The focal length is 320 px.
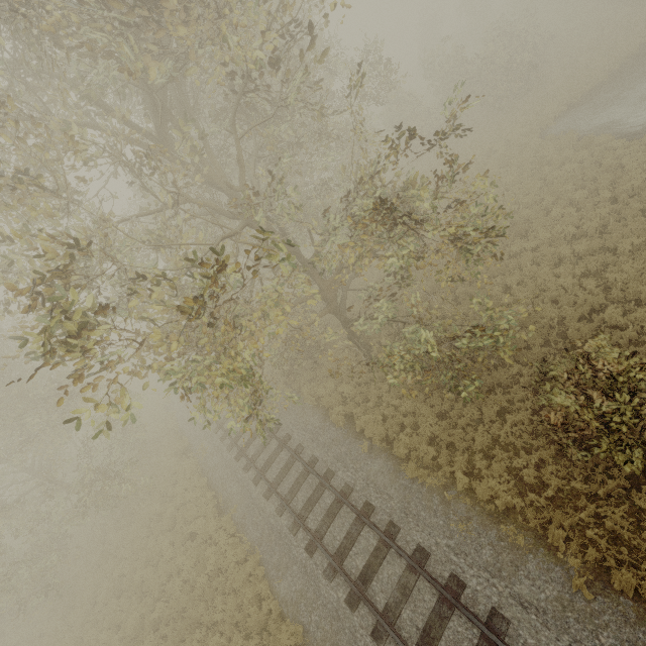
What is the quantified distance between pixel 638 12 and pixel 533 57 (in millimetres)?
6364

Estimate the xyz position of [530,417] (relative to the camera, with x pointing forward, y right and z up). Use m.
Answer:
(9.73, 6.25, -2.84)

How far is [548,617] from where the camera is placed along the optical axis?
7.01 m

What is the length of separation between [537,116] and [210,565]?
3155 centimetres

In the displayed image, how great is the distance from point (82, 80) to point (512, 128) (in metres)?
25.2

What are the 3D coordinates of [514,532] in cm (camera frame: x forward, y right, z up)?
(842, 499, -546)

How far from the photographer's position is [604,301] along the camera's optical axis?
10.8m

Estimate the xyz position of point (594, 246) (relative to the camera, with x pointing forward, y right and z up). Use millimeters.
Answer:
(12562, 10541, 2964)

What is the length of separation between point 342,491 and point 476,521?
14.3ft

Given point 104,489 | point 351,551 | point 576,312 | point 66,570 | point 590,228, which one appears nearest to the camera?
point 351,551

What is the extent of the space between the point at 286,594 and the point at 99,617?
10.8 m

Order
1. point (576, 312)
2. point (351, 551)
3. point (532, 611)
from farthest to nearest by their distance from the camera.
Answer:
point (576, 312) → point (351, 551) → point (532, 611)

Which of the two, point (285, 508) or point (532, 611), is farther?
point (285, 508)

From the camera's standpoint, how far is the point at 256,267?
865 cm

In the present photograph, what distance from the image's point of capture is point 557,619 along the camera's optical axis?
693 cm

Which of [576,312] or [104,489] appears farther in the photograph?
[104,489]

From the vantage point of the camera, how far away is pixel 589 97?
20.0 m

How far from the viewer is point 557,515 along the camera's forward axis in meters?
7.91

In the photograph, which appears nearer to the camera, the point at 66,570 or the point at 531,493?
the point at 531,493

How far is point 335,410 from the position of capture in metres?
14.0

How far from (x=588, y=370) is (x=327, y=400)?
10.2 m

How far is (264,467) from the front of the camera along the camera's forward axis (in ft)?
46.5

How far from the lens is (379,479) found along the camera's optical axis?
1114 centimetres
